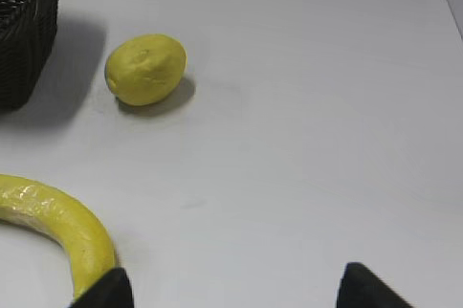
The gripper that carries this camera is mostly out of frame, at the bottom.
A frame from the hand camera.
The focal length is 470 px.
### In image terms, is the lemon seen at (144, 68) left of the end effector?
yes

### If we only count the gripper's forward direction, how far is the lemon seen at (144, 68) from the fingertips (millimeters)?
~387 millimeters

